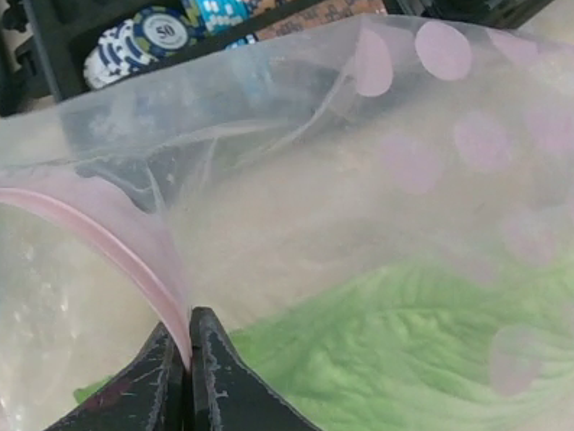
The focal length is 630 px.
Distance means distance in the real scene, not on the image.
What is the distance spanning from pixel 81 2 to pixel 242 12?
11.7 centimetres

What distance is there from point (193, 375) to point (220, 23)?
293mm

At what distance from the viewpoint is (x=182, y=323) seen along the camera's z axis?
12.4 cm

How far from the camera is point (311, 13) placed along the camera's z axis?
0.346m

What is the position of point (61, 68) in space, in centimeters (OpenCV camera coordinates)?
(-13.8, -9.0, 36.8)

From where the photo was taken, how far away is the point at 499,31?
0.341m

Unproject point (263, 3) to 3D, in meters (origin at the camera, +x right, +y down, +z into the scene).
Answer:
(-0.014, -0.121, 0.361)

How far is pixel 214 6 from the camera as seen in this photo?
355mm

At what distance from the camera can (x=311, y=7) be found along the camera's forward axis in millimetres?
352

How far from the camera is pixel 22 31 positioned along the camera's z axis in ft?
1.364

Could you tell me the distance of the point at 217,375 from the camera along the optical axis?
99mm

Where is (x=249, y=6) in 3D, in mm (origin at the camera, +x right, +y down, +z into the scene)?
(-23, -119, 360)

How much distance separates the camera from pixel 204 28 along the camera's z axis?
362 mm

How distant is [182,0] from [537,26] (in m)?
0.217

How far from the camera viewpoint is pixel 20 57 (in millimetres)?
379
